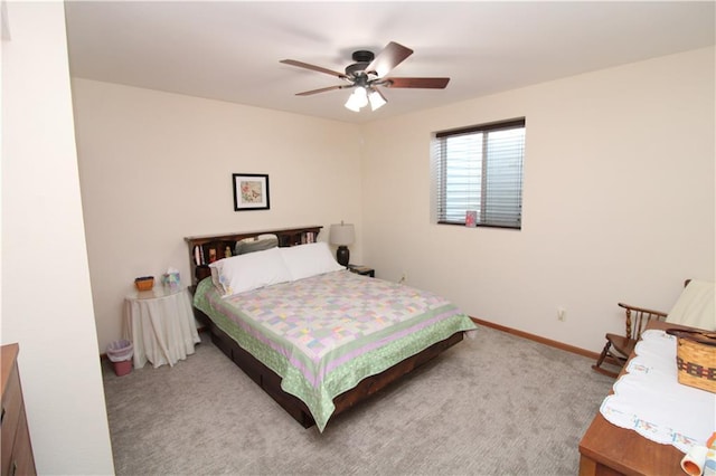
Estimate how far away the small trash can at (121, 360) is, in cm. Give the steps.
Edge pixels: (119, 340), (119, 376)
Actual size ≈ 30.0 cm
Apparent size = 376 - 340 = 36 px
Focal length ≈ 340 px
Depth = focal length · actual size / apparent size = 340 · 30.0 / 36 = 283.3 cm
